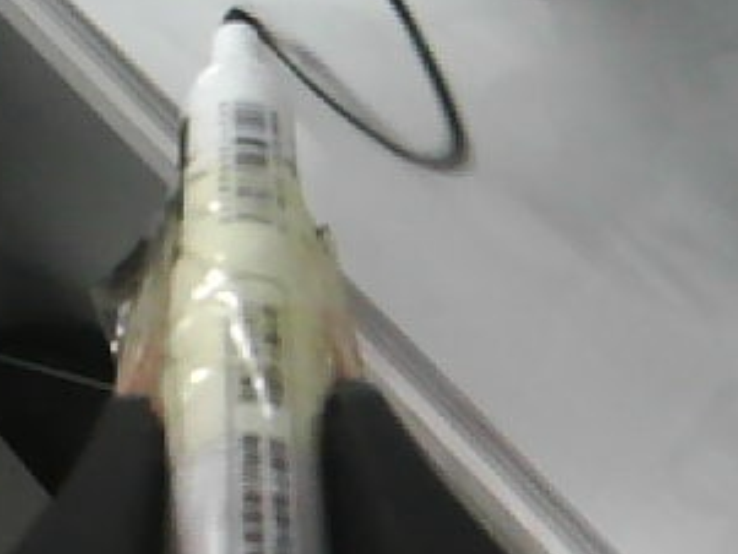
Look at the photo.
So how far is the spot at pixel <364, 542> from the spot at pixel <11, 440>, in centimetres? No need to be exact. 91 cm.
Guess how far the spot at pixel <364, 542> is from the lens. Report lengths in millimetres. 91 mm.
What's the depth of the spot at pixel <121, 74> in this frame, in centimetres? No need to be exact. 21 cm.
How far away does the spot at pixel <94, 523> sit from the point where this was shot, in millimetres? 89 mm.
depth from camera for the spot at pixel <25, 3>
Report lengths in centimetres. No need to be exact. 22 cm.
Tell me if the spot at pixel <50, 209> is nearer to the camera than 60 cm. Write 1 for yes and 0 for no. 0
